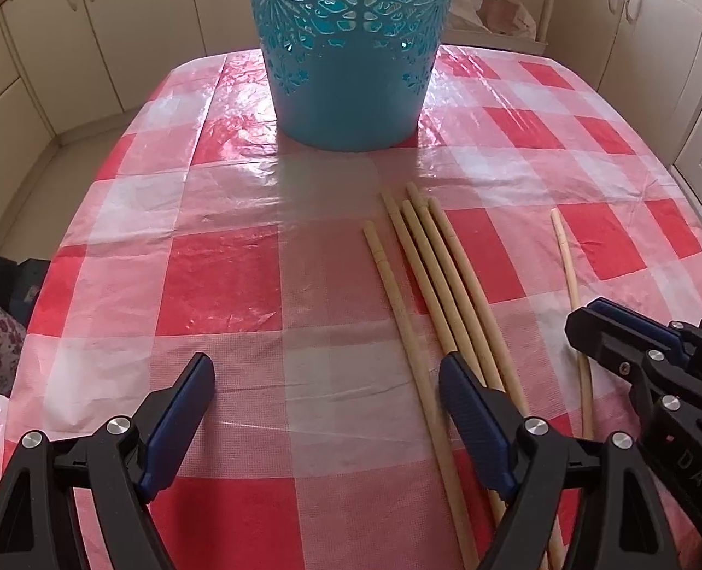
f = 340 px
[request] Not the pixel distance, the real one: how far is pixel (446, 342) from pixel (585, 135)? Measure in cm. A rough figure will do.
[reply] 25
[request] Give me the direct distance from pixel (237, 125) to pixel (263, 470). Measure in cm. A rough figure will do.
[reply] 21
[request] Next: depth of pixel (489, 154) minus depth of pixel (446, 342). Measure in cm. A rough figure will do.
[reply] 7
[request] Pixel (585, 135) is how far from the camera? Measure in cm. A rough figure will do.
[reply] 23
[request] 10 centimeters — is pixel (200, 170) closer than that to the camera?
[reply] No
